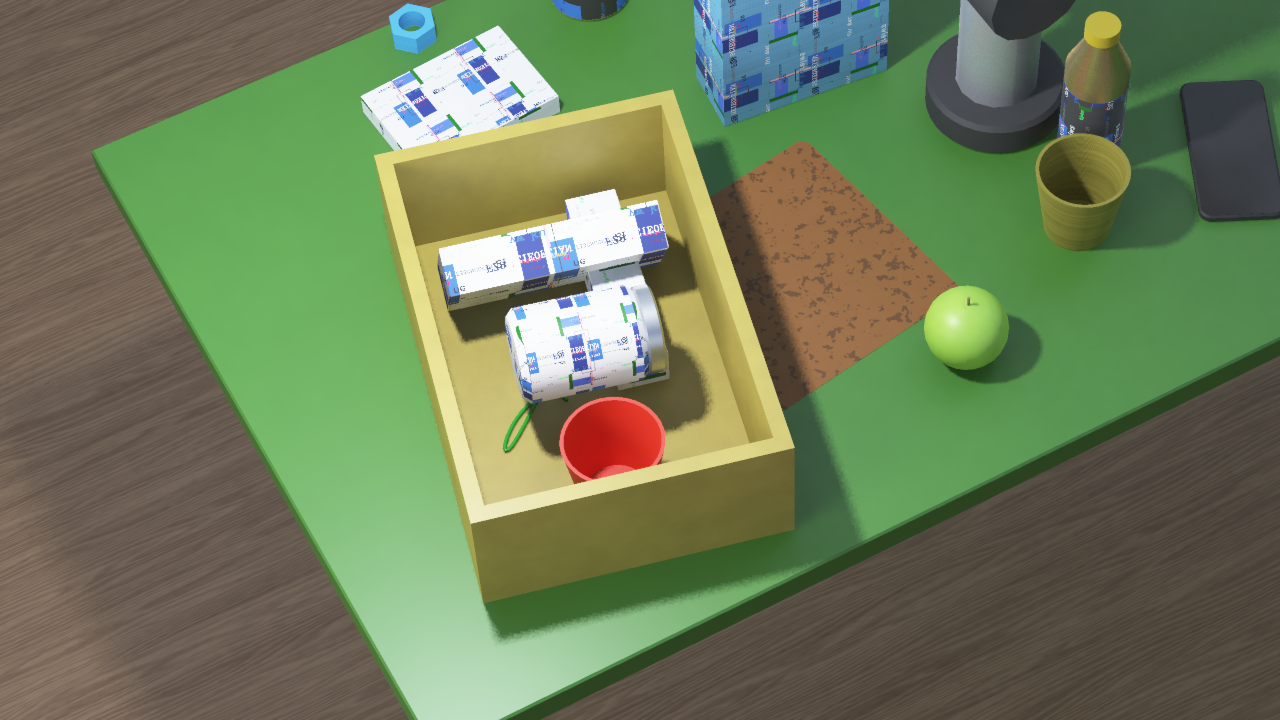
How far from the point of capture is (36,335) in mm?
3716

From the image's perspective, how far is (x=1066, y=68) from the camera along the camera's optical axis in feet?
8.729

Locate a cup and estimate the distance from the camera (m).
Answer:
[611, 439], 2.560 m

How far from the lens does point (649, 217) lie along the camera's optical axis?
2622 mm

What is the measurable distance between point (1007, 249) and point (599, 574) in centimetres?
47.4

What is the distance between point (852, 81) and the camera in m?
2.817

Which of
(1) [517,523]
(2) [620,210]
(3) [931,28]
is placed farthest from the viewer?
(3) [931,28]

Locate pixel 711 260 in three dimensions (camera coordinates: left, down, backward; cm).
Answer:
(-5.9, -8.2, -257.1)

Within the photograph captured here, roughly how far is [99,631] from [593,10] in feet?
3.409

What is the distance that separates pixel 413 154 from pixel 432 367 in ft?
0.725

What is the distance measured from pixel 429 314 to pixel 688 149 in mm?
268

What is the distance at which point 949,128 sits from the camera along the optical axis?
276.0cm

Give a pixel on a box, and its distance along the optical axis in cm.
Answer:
(550,255), 261.1 cm

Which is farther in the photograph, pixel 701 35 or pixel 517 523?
pixel 701 35

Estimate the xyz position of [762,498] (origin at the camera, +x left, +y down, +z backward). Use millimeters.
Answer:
(-98, 110, -2497)

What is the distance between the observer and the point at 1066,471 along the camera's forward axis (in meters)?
3.547

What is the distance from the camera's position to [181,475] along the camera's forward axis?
3.592 metres

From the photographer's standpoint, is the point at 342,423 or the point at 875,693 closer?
the point at 342,423

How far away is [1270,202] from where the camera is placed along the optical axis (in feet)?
8.891
